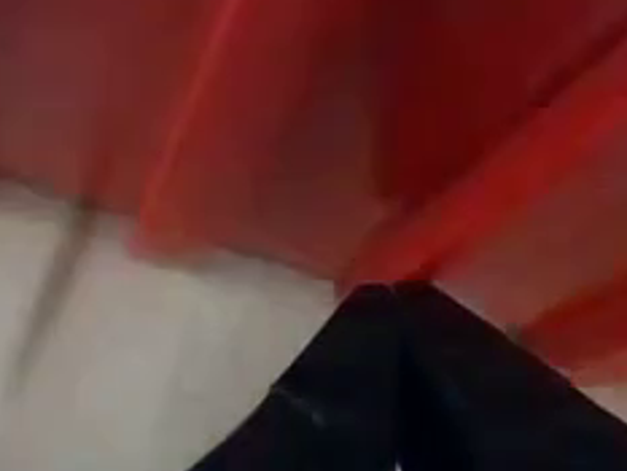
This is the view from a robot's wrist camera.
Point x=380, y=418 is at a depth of 70 millimetres.
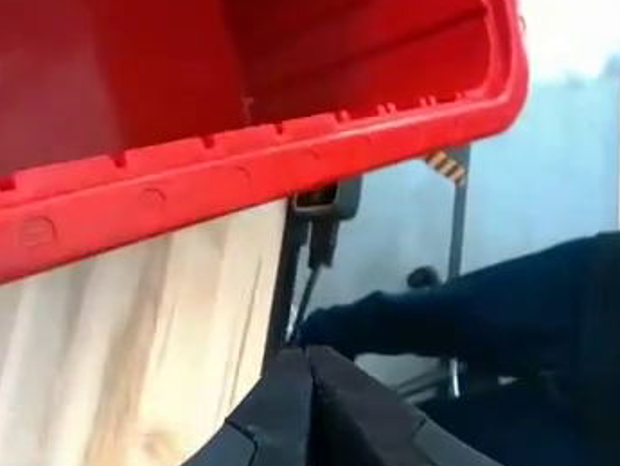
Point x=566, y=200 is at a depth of 2560 millimetres.
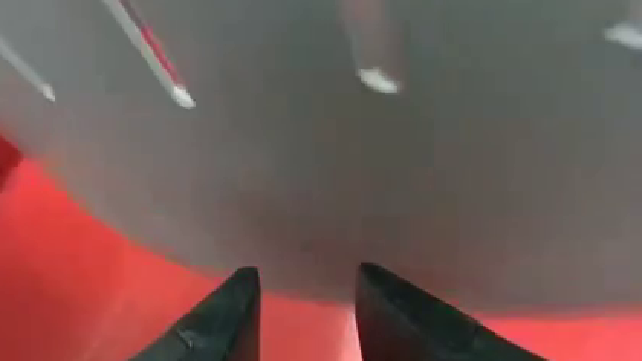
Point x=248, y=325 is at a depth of 78 millimetres.
